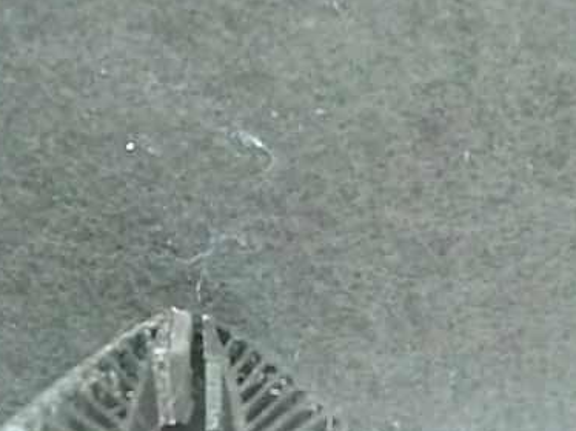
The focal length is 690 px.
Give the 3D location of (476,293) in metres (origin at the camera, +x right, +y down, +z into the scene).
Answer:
(0.038, 0.016, 0.145)

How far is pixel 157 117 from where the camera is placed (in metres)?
0.136

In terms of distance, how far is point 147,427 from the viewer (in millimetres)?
106

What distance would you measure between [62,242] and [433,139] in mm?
77

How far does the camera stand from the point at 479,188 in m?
0.145

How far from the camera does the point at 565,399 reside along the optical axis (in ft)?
0.480

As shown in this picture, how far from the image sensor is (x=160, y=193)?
0.448ft

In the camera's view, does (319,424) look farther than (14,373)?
No

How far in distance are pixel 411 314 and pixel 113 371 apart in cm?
6.3

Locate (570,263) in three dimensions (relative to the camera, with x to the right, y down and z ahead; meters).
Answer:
(0.058, 0.010, 0.147)

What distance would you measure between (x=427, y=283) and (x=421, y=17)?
0.054 metres

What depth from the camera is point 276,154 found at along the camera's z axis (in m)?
0.140

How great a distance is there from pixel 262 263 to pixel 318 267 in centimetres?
1.1

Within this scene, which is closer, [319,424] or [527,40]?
[319,424]

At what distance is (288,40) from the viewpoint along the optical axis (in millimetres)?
139

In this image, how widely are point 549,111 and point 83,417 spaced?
0.354ft

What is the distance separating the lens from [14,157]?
13.3 centimetres

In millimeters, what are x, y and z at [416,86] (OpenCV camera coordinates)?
(26, -26, 143)

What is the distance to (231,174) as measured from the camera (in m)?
0.139

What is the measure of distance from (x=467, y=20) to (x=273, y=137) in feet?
0.150
